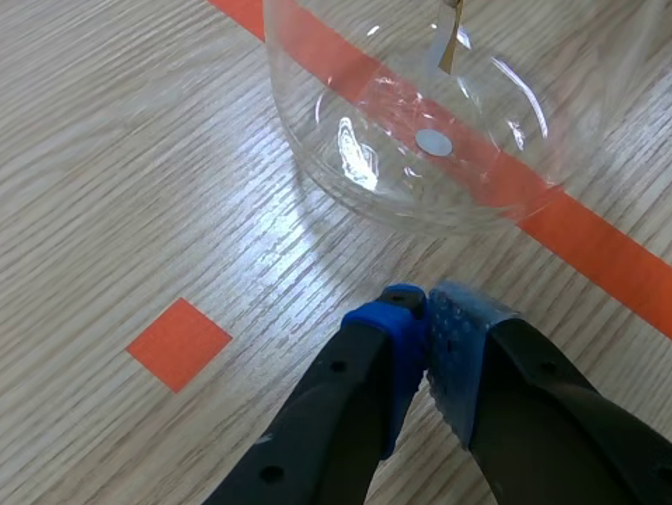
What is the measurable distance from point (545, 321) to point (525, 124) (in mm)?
69

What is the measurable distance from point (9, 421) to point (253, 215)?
82 millimetres

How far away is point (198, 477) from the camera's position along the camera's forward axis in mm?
132

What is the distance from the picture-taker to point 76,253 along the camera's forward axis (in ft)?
0.538

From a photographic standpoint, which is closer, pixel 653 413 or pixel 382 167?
pixel 653 413

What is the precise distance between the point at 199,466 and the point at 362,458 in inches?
2.43

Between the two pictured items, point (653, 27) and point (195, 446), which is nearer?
point (195, 446)

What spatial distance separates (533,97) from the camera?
18.3cm

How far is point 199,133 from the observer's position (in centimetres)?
18.2

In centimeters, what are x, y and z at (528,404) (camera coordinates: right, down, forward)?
(3.0, 2.4, 8.3)

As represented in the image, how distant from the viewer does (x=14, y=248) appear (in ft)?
0.544

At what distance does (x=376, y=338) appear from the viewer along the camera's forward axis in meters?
0.099

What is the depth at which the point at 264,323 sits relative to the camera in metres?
0.150

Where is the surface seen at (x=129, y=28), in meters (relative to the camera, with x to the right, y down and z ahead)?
(-0.073, -0.080, 0.207)

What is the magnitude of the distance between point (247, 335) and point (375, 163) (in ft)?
0.216

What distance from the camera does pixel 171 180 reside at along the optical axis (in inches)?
6.87

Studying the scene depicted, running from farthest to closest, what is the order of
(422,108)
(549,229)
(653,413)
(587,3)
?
(587,3) > (422,108) > (549,229) > (653,413)

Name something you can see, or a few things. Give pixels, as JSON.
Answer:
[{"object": "thin foil strip", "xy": [452, 44]}]
